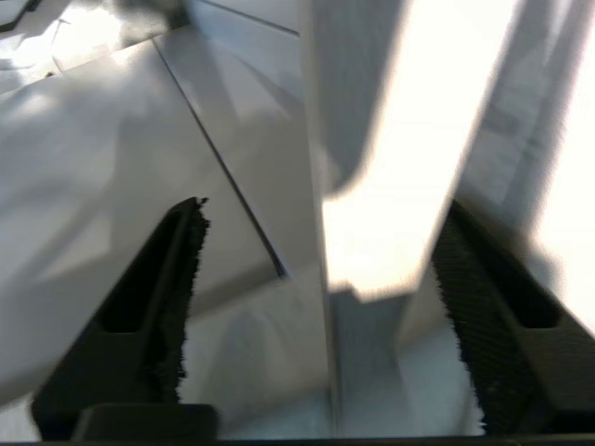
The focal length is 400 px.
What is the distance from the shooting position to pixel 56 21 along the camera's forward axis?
55.1cm

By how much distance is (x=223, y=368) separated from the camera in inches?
4.15

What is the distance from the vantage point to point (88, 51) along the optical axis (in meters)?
0.580

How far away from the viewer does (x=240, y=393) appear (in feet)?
0.329

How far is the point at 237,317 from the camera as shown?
11.6cm

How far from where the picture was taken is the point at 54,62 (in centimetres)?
57.8

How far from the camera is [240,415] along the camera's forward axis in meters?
0.097

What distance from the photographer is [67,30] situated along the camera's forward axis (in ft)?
1.834

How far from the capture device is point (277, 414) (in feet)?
0.321
